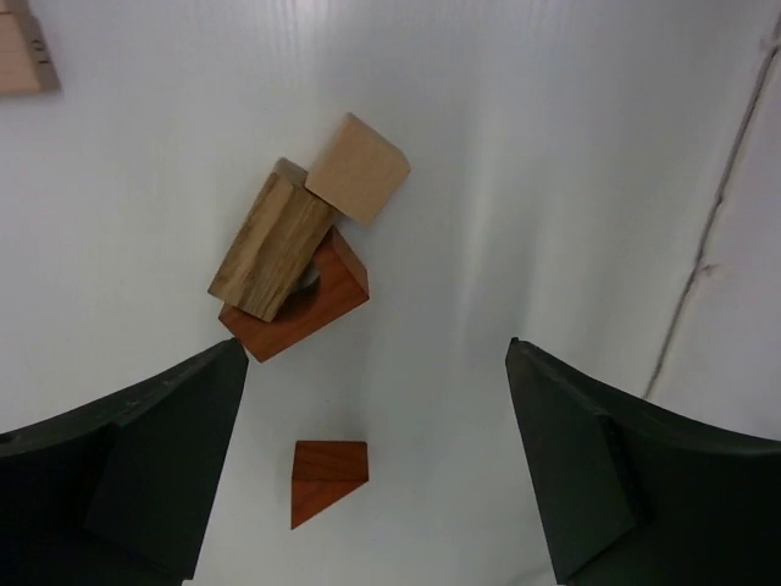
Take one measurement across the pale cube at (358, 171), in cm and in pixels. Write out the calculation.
Real size: about 3.0 cm
Edges: (325, 148), (392, 195)
Apparent size = sqrt((392 - 325)^2 + (195 - 148)^2) = 82 px
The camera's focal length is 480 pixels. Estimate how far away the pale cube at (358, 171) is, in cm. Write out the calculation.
Depth = focal length * real size / apparent size = 480 * 3.0 / 82 = 17.6 cm
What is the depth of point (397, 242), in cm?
22.5
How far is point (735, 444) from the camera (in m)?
0.067
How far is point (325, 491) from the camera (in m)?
0.258
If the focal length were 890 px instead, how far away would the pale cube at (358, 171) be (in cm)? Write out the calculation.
Depth = focal length * real size / apparent size = 890 * 3.0 / 82 = 32.6 cm
